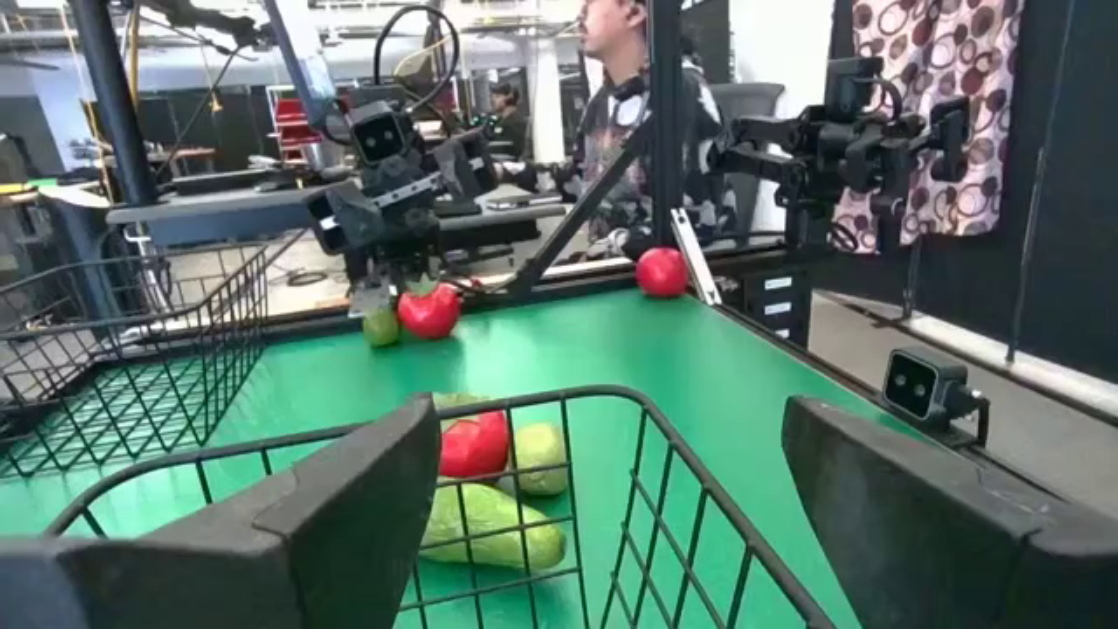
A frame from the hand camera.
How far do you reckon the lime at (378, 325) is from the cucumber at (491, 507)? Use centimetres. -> About 41.3 cm apart.
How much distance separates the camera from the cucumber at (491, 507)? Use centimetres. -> About 32.2 cm.
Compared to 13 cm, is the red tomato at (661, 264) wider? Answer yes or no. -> no
